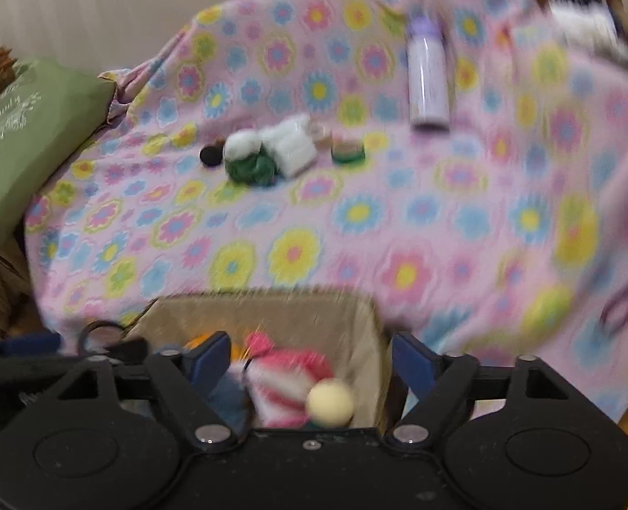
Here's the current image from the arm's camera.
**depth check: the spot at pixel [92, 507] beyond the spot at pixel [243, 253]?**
no

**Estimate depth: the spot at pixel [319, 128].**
Somewhere near 506 millimetres.

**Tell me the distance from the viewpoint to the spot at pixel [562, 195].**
261 millimetres or so.

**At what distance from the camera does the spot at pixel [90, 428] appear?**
Roughly 49 millimetres from the viewpoint.

